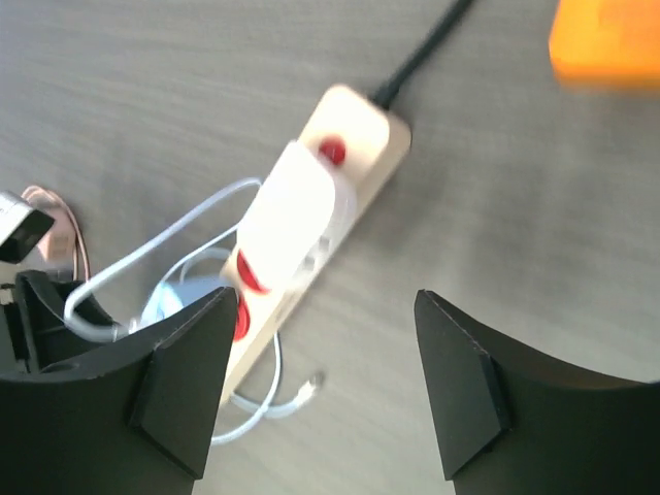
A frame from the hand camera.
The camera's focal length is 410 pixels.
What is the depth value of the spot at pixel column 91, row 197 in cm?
38.7 cm
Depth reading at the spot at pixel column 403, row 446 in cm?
23.8 cm
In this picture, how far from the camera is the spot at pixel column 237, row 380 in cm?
29.1 cm
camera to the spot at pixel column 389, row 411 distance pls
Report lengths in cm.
24.0 cm
